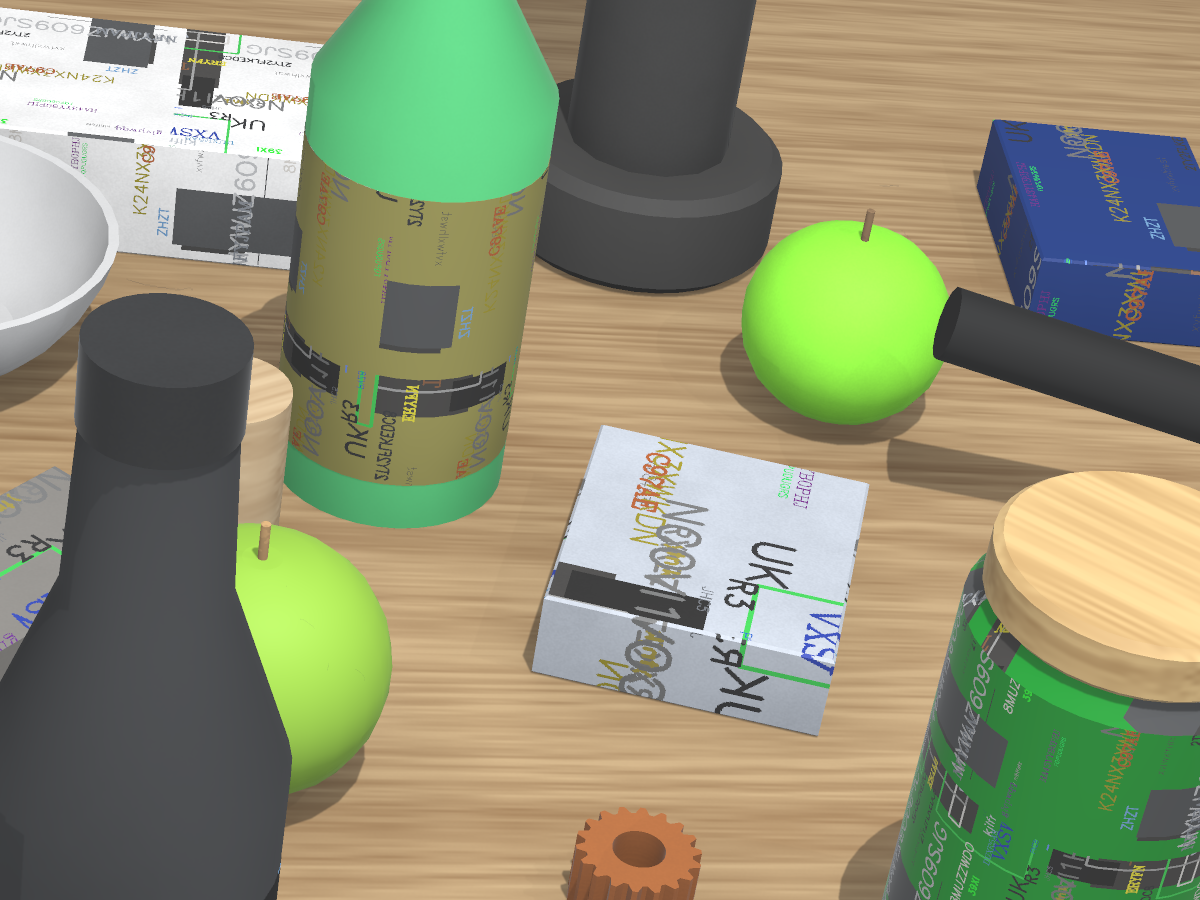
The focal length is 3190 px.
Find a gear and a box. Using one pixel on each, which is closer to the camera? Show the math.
Gear: pixel (633, 859), depth: about 79.5 cm
Box: pixel (1097, 227), depth: about 105.6 cm
Comparison: 79.5 < 105.6
Answer: gear
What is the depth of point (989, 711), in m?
0.708
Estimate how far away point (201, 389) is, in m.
0.541
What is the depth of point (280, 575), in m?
0.776
